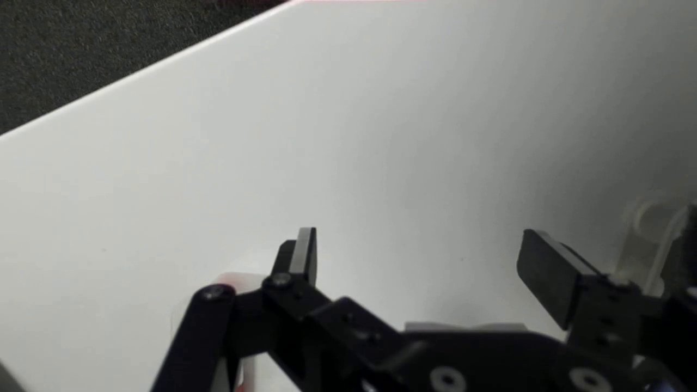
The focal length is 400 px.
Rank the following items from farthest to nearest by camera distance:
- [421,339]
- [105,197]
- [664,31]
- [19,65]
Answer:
[19,65], [105,197], [664,31], [421,339]

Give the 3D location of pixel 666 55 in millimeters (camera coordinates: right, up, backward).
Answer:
(207, 93, -261)

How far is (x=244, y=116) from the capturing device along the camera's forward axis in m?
0.28

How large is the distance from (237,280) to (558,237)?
10.07 inches

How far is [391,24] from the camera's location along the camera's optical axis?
0.846 ft

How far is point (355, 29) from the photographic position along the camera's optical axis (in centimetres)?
25.9

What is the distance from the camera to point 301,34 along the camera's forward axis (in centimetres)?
26.1

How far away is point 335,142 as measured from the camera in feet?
0.94

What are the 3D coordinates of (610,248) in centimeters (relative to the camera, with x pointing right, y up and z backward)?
(20.2, -3.9, -31.0)

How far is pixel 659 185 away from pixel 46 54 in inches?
57.90

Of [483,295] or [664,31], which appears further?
[483,295]

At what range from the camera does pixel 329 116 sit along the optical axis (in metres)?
0.28

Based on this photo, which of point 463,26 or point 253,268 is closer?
point 463,26

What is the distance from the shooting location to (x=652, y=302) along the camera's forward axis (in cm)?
11.9

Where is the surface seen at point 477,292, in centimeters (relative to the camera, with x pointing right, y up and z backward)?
(10.5, -7.8, -32.6)

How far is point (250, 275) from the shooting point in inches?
12.78

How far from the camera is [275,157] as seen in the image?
29.0cm

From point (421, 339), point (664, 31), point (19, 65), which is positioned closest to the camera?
point (421, 339)

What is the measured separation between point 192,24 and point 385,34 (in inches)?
41.36

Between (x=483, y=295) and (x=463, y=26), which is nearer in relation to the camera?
(x=463, y=26)

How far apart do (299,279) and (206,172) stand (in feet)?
0.67

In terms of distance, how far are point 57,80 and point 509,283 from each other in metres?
1.39

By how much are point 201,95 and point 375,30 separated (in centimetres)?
12.6
